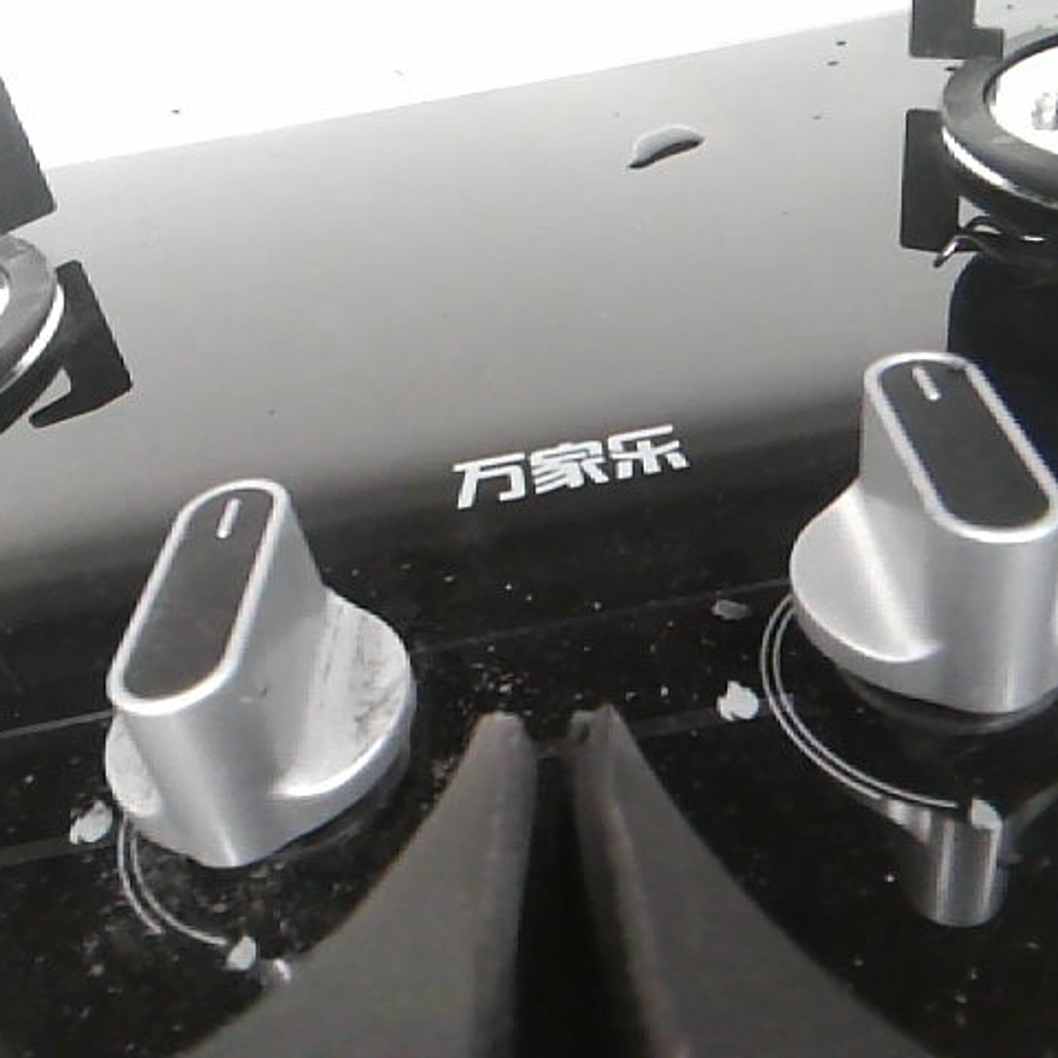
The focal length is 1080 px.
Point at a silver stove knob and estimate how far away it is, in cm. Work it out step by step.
Location: (263, 693)
Edge pixels: (150, 579), (332, 817)
Apparent size = sqrt((332 - 150)**2 + (817 - 579)**2) = 300 px
Physical size ~ 3.8 cm
Depth = focal length * physical size / apparent size = 1080 * 3.8 / 300 = 13.7 cm
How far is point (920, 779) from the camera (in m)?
0.147
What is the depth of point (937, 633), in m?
0.133
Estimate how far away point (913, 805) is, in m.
0.144
